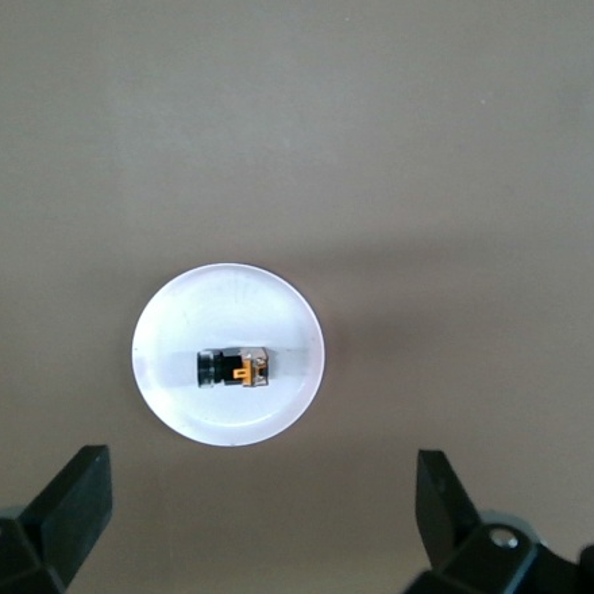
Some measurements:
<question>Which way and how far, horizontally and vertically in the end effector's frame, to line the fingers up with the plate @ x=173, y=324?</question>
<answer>0.113 m left; 0.033 m down</answer>
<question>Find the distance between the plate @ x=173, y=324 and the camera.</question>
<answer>0.515 m</answer>
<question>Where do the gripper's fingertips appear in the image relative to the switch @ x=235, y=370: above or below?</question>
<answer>below</answer>
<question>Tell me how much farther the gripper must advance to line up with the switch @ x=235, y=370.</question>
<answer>0.320 m</answer>
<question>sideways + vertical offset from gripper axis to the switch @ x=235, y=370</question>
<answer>0.049 m left; 0.070 m down</answer>
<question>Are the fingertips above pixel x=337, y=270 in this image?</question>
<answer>no</answer>
